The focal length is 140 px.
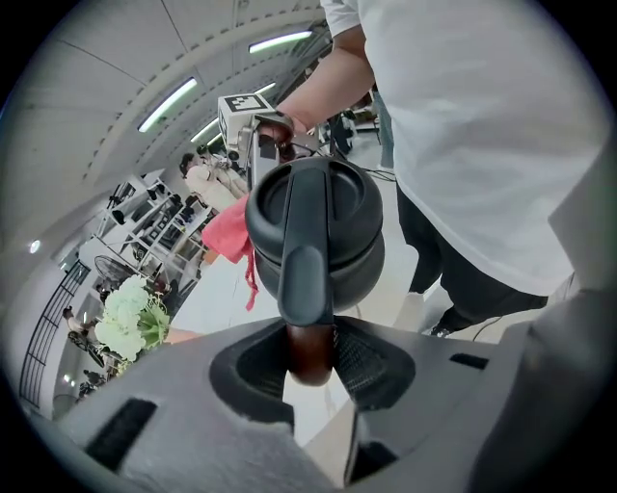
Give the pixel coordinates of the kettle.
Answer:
[318, 217]

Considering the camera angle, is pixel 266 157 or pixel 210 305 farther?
pixel 210 305

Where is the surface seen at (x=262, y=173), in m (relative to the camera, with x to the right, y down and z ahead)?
(-0.053, -0.081, 0.153)

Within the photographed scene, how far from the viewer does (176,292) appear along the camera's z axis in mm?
1680

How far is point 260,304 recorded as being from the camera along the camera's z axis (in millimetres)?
335

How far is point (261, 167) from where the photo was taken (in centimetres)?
15.3

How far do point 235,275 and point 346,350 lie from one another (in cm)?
47.6

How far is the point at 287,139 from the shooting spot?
185mm

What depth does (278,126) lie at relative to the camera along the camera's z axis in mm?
163

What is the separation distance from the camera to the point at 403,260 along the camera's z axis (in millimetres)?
239

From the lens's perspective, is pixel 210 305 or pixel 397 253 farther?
pixel 210 305

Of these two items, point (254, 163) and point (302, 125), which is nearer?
point (254, 163)

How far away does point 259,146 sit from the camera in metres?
0.155

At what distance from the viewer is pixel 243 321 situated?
32.6 centimetres

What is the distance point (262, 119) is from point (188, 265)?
277.3 cm

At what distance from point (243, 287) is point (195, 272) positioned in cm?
245.9

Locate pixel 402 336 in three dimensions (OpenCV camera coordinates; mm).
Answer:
(51, 50, 63)
